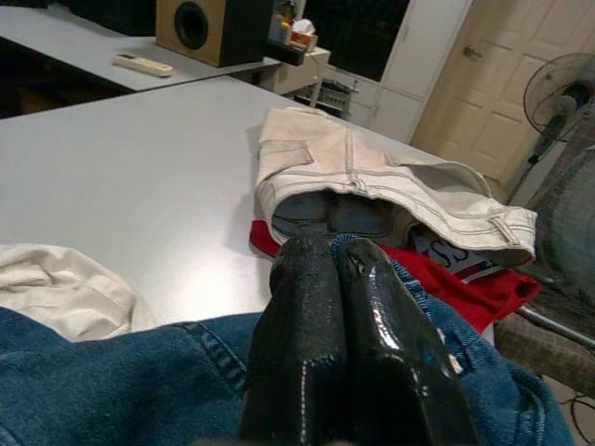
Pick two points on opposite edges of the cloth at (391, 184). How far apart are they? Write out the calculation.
Actual size ≈ 32.5 cm
Endpoints: (258, 172), (490, 194)
Apparent size = sqrt((490 - 258)^2 + (194 - 172)^2) = 233 px
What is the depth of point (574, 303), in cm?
89.6
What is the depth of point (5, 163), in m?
0.45
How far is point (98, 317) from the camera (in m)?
0.29
